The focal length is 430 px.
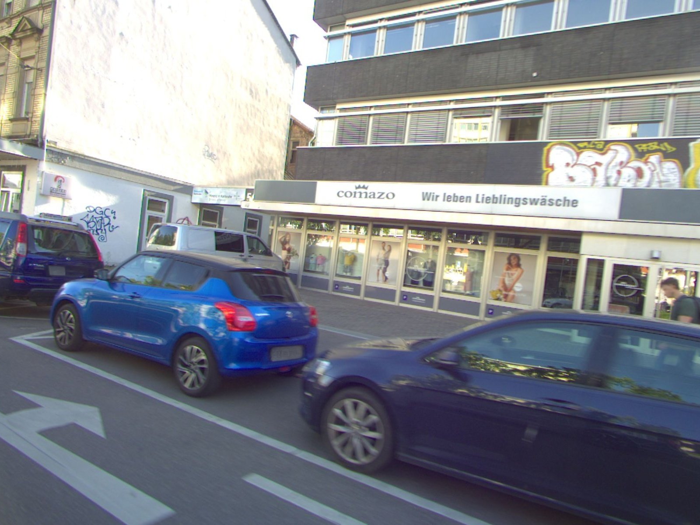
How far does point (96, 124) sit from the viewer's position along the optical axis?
17242 millimetres

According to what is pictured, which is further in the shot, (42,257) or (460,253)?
(460,253)

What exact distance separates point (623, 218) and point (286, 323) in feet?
30.2

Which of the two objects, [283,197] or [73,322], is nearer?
[73,322]

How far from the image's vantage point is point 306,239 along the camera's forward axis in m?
17.1

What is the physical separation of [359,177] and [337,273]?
3747mm

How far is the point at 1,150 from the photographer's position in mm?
14831

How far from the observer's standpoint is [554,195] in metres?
11.1

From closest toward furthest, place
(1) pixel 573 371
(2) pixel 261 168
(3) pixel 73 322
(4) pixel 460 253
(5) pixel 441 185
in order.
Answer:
(1) pixel 573 371 < (3) pixel 73 322 < (5) pixel 441 185 < (4) pixel 460 253 < (2) pixel 261 168

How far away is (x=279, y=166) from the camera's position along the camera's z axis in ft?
84.5

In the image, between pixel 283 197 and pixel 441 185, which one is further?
pixel 283 197

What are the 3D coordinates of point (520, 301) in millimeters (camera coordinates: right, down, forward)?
(5153, 1125, 12715)

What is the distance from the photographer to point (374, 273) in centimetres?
1546

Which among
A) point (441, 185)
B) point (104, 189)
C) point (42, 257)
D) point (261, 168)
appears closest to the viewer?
point (42, 257)

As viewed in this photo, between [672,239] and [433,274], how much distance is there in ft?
22.1

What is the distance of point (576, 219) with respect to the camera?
1077 cm

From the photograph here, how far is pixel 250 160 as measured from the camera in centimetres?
2388

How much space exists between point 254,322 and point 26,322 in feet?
17.4

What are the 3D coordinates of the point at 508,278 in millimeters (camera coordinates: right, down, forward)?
(4855, 490, 12945)

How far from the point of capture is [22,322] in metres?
7.58

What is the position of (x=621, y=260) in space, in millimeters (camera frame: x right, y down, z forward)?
(6663, -60, 10204)

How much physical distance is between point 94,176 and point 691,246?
19.5m

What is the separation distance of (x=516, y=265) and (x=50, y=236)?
11409 mm
